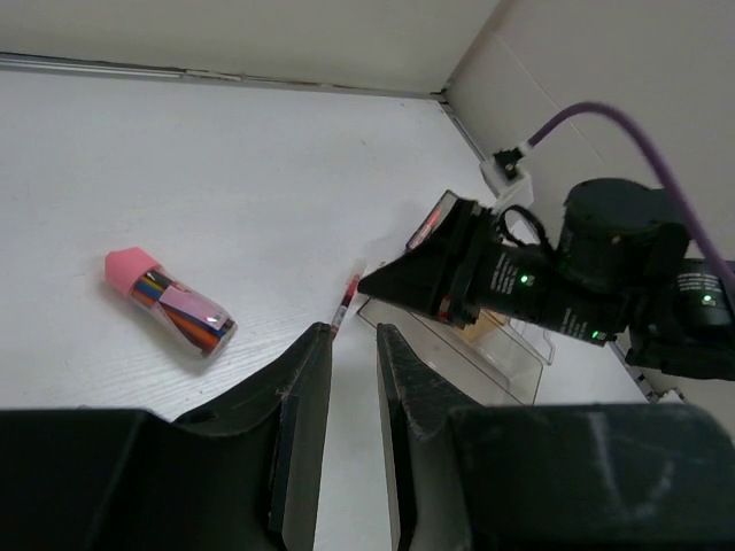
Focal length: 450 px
the bottle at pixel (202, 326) along-axis offset from the jaw tips (millimeters) ... 139
lateral correction for the bottle ... left
